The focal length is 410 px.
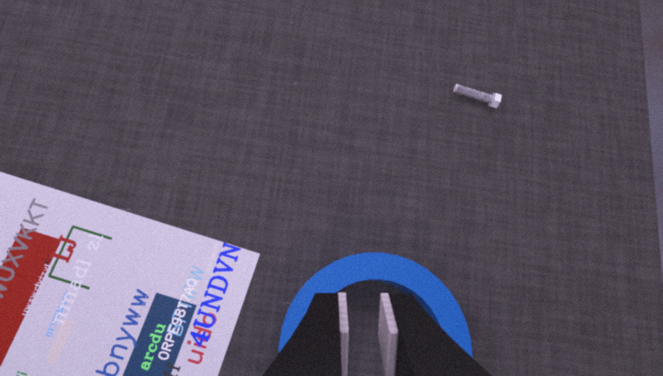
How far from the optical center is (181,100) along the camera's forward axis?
0.268 metres

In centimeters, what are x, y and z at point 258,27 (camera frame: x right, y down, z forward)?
(-5.1, -11.3, 28.7)

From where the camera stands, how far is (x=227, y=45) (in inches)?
11.07

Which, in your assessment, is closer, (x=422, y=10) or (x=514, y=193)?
(x=514, y=193)

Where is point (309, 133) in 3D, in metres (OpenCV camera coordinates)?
(-0.014, -0.036, 0.271)

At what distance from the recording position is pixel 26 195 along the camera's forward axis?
24.4cm

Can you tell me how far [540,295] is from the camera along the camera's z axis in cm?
26.0

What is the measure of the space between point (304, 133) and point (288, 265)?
86mm

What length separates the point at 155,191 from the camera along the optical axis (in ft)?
0.828

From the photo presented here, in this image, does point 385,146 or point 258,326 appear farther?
point 385,146

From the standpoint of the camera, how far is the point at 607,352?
0.838ft

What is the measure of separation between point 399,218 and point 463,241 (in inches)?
1.71

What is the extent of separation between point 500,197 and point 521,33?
0.429 ft

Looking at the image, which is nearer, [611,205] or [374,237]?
[374,237]

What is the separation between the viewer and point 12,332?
8.88 inches

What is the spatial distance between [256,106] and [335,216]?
9.0 centimetres

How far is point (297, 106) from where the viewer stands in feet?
0.903
